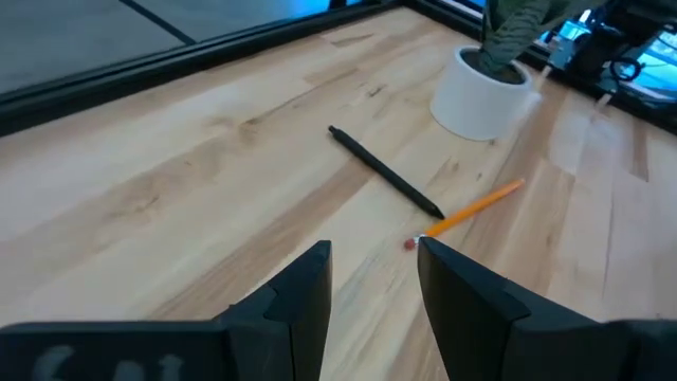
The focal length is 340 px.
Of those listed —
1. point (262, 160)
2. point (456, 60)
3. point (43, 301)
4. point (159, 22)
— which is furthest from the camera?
point (159, 22)

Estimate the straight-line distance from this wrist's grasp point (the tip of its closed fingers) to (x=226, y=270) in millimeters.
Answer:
155

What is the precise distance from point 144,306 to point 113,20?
2541 millimetres

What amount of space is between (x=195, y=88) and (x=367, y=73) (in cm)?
22.6

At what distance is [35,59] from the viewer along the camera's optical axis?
1.672 m

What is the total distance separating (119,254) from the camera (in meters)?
0.222

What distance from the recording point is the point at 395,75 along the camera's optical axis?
19.09 inches

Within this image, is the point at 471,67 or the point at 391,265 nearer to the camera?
the point at 391,265

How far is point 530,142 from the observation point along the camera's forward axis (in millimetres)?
445

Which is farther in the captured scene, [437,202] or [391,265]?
[437,202]

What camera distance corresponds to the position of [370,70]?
47.8 cm

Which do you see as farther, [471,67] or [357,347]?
[471,67]

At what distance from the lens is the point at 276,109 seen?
366 millimetres

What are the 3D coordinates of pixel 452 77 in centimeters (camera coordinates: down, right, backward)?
(-13.4, 12.7, -39.3)

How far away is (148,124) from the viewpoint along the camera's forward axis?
0.308 metres

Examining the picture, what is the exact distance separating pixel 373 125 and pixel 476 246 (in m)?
0.172

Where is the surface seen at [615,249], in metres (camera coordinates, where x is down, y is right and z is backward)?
(0.055, 0.272, -0.338)

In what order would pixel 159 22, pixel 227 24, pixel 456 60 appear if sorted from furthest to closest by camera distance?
pixel 227 24 → pixel 159 22 → pixel 456 60

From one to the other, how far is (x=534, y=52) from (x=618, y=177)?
33.7 cm

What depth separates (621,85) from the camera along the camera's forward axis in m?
0.601

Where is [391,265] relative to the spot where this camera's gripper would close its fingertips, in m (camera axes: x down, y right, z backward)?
(0.036, 0.029, -0.156)

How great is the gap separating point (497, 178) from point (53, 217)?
0.394 meters

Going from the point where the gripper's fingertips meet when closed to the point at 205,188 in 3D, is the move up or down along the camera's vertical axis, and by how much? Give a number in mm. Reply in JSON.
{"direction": "up", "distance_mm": 23}

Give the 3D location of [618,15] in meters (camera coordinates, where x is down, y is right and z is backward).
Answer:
(-0.284, 0.439, -0.540)

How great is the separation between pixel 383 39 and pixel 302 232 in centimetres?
42.5

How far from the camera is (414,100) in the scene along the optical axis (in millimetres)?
449

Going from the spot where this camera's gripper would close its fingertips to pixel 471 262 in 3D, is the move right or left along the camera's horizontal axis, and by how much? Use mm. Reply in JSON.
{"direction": "right", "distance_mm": 23}
